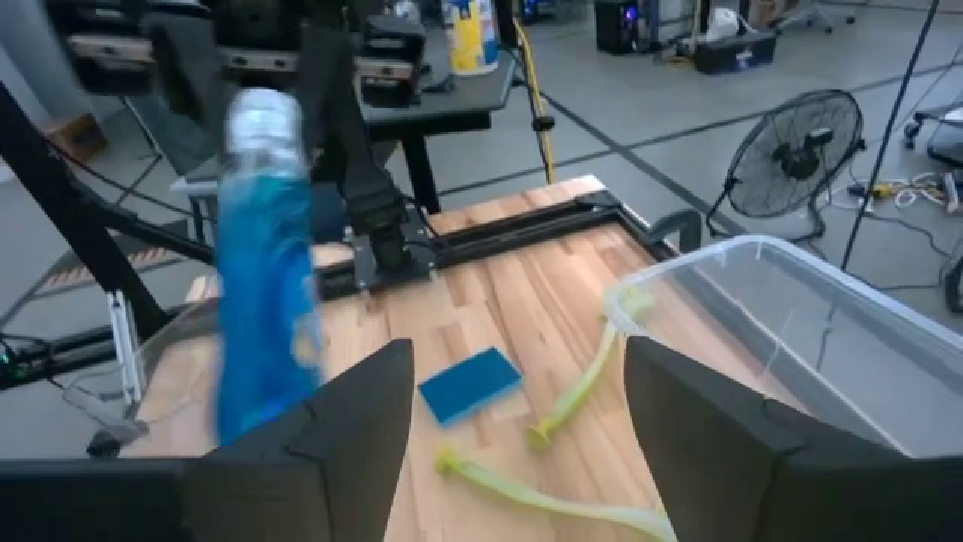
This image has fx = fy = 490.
Q: Could you estimate how far the bottle at column 268, row 316 is from the camera?
A: 0.191 metres.
Q: Could you estimate how far the dark blue rectangular sponge is from the camera?
A: 0.552 metres.
Q: How long is the dark blue rectangular sponge in actual size?
A: 0.103 metres.
Q: Tell me the distance between the bottle at column 268, row 316 and the dark blue rectangular sponge at column 470, row 384.
A: 0.384 metres.
